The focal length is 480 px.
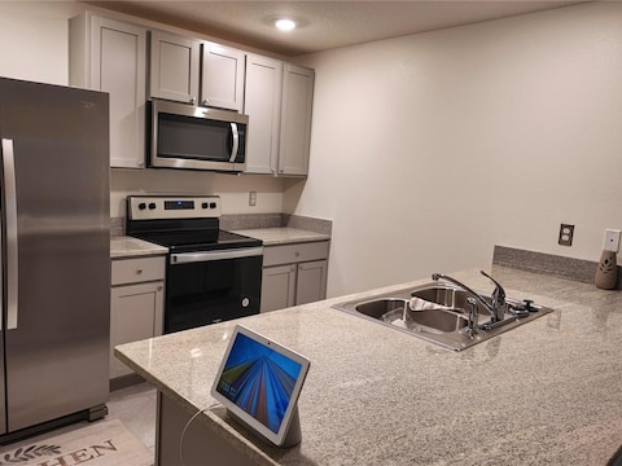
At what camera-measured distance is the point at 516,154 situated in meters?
2.76

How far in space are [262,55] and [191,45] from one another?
0.91m

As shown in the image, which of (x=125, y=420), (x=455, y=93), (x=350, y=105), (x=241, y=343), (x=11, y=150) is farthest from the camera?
(x=350, y=105)

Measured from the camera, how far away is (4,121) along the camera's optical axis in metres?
1.96

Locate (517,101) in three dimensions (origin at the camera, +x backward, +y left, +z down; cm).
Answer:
(-274, -115, -73)

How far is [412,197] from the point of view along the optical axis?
3243 millimetres

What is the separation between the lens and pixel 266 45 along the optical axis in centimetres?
372

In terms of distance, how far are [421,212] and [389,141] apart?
56cm

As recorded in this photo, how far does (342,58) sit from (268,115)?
705 millimetres

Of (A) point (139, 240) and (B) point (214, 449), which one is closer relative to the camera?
(B) point (214, 449)

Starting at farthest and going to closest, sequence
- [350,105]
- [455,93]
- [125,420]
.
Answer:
[350,105]
[455,93]
[125,420]

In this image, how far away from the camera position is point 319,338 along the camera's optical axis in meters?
1.51

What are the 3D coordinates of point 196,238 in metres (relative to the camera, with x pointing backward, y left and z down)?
(-3.18, 0.77, 0.04)

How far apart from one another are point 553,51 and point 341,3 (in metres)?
1.15

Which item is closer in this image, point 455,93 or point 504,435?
point 504,435

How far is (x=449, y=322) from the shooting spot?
6.48 feet

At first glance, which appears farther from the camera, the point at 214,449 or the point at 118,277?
the point at 118,277

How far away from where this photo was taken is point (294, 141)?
12.4ft

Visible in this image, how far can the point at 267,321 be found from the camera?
5.41 ft

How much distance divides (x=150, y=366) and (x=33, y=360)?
1.33 m

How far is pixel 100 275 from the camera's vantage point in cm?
235

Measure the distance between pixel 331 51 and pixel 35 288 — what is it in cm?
268

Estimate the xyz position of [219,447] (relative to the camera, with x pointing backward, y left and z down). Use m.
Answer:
(-1.12, 0.22, 0.50)
